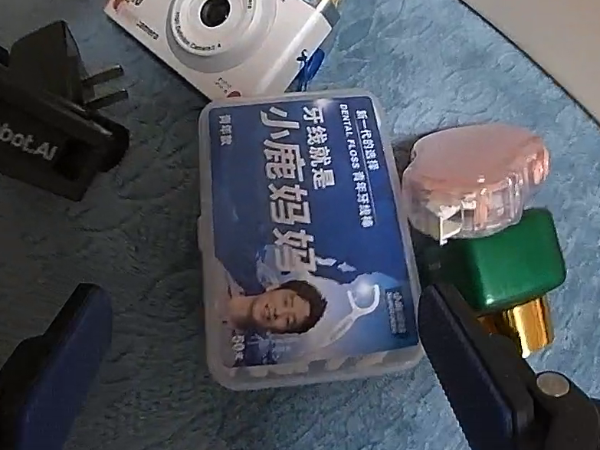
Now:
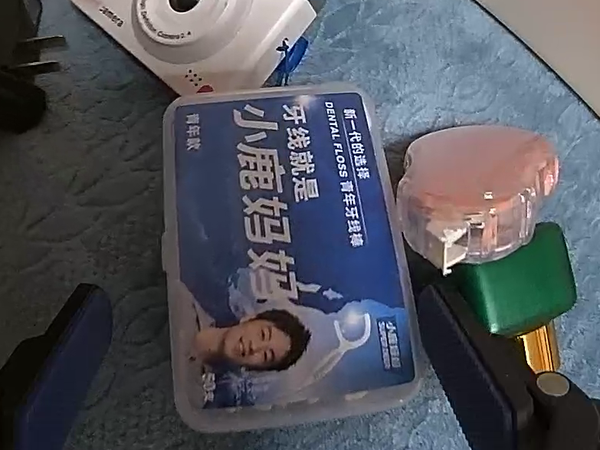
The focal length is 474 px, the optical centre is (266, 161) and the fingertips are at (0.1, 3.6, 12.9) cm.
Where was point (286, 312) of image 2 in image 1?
[306, 282]
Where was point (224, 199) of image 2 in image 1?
[252, 187]
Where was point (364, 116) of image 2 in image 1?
[374, 116]
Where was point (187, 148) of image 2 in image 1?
[220, 143]
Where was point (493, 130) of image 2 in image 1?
[493, 129]
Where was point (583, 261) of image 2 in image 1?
[579, 248]
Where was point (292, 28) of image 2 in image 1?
[310, 41]
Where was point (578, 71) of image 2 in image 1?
[572, 76]
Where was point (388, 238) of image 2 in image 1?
[395, 220]
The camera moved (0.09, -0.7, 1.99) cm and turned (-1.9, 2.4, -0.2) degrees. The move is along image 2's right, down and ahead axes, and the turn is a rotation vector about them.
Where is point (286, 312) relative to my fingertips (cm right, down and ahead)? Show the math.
In image 1: (306, 282)
Lens distortion: small
Without the rotation = (306, 282) rotated by (1.9, -2.4, 0.2) degrees = (285, 265)
Shift in y = 265 − 312 = -47 px
Pixels from centre = 265 − 161 = 104 px
Depth = (focal length × move down − pixels from centre × move ahead) / shift = (474 × (-0.7) − 104 × 1.99) / (-47) = (-331.8 − 206.96) / (-47) = -538.76 / (-47) = 11.5 cm
Right of the camera = (x − centre x) × depth / focal length = (286 − 266) × 11.5 / 474 = 0.5 cm
Down from the camera = (y − centre y) × depth / focal length = (312 − 161) × 11.5 / 474 = 3.7 cm
From the fingertips = (right, down, depth) − fingertips = (0.5, 3.7, 11.5) − (0.1, 3.6, 12.9) = (0.4, 0.1, -1.4) cm
Would the fingertips close on that exact spot? yes
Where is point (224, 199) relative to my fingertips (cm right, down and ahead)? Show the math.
In image 1: (252, 187)
Lens distortion: small
Without the rotation = (252, 187) rotated by (1.9, -2.4, 0.2) degrees = (232, 171)
Shift in y = 171 − 199 = -28 px
Pixels from centre = 171 − 161 = 10 px
Depth = (focal length × move down − pixels from centre × move ahead) / shift = (474 × (-0.7) − 10 × 1.99) / (-28) = (-331.8 − 19.9) / (-28) = -351.7 / (-28) = 12.6 cm
Right of the camera = (x − centre x) × depth / focal length = (224 − 266) × 12.6 / 474 = -1.1 cm
Down from the camera = (y − centre y) × depth / focal length = (199 − 161) × 12.6 / 474 = 1.0 cm
From the fingertips = (right, down, depth) − fingertips = (-1.1, 1.0, 12.6) − (0.1, 3.6, 12.9) = (-1.2, -2.6, -0.3) cm
Would the fingertips close on that exact spot? no
